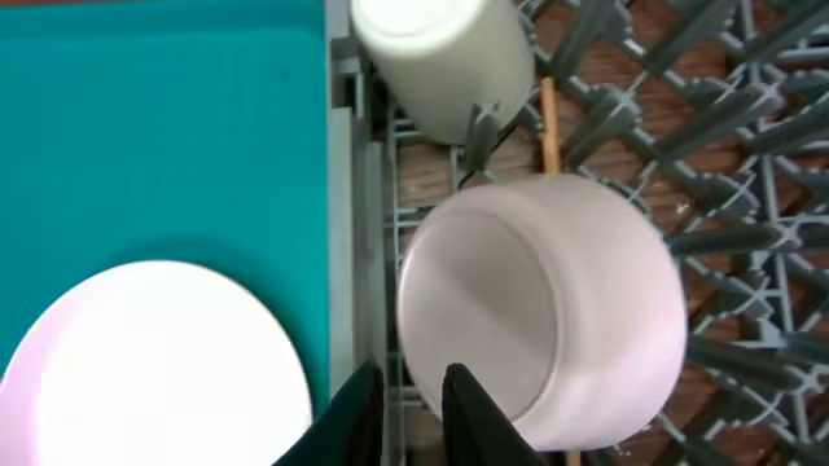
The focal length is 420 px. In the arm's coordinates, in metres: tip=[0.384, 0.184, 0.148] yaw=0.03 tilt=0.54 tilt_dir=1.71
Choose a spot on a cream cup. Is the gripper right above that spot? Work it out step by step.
Cream cup: at (446, 58)
Where the gripper would land: (423, 337)
Error right in the picture: about 0.009 m
Error up in the picture: about 0.107 m
Picture right, in the arm's axes = (cos(yaw), sin(yaw)) = (cos(0.03), sin(0.03)) = (1.000, 0.030)
Picture up, in the arm's axes = (-sin(yaw), cos(yaw)) = (-0.030, 1.000)
Move = error right * picture right + error up * picture up = 0.009 * (1.000, 0.030) + 0.107 * (-0.030, 1.000) = (0.006, 0.107) m
New position = tip + move = (0.384, 0.184) + (0.006, 0.107) = (0.390, 0.291) m
Length of the move = sqrt(0.006^2 + 0.107^2) = 0.107 m
Lined up (within 0.02 m)? 0.107 >= 0.02, so no
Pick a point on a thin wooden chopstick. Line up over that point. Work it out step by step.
Thin wooden chopstick: at (548, 123)
Where the gripper would land: (423, 337)
Error right in the picture: about 0.066 m
Error up in the picture: about 0.108 m
Picture right, in the arm's axes = (cos(yaw), sin(yaw)) = (cos(0.03), sin(0.03)) = (1.000, 0.030)
Picture up, in the arm's axes = (-sin(yaw), cos(yaw)) = (-0.030, 1.000)
Move = error right * picture right + error up * picture up = 0.066 * (1.000, 0.030) + 0.108 * (-0.030, 1.000) = (0.063, 0.110) m
New position = tip + move = (0.384, 0.184) + (0.063, 0.110) = (0.447, 0.294) m
Length of the move = sqrt(0.063^2 + 0.110^2) = 0.127 m
Lined up to begin with (within 0.02 m)? 0.127 >= 0.02, so no
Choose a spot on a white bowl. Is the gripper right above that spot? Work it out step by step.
White bowl: at (544, 311)
Where the gripper would land: (423, 337)
Error right in the picture: about 0.039 m
Error up in the picture: about 0.014 m
Picture right, in the arm's axes = (cos(yaw), sin(yaw)) = (cos(0.03), sin(0.03)) = (1.000, 0.030)
Picture up, in the arm's axes = (-sin(yaw), cos(yaw)) = (-0.030, 1.000)
Move = error right * picture right + error up * picture up = 0.039 * (1.000, 0.030) + 0.014 * (-0.030, 1.000) = (0.039, 0.015) m
New position = tip + move = (0.384, 0.184) + (0.039, 0.015) = (0.423, 0.199) m
Length of the move = sqrt(0.039^2 + 0.015^2) = 0.042 m
Lined up (within 0.02 m)? 0.042 >= 0.02, so no
